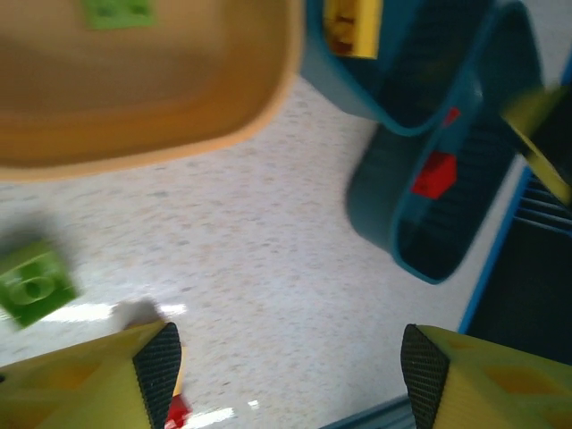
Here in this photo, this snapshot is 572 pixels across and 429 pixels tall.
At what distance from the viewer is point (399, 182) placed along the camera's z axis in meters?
0.274

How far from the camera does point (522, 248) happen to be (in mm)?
618

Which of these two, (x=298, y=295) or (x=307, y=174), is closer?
(x=307, y=174)

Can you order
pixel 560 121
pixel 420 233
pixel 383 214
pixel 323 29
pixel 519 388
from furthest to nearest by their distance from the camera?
pixel 420 233 → pixel 383 214 → pixel 323 29 → pixel 560 121 → pixel 519 388

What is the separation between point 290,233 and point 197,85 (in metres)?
0.142

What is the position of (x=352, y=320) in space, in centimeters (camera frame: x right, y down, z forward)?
(7.6, 12.1, 39.6)

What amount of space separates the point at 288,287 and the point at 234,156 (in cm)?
13.4

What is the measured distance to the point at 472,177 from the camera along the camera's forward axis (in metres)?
0.391

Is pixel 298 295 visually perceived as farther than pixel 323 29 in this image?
Yes

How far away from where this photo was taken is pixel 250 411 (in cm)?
33.4

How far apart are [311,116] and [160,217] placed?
0.448 ft

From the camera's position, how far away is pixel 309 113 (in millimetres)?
270

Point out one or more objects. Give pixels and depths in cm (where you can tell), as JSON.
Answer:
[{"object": "green lego", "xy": [116, 11]}, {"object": "yellow-orange container", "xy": [134, 116], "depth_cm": 19.1}]

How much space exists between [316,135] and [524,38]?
0.719ft

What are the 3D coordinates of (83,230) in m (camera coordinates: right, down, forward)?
(-0.115, 0.009, 0.197)

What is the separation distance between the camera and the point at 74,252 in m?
0.197

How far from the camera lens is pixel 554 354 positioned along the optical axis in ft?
1.851

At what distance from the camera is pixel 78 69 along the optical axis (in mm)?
169
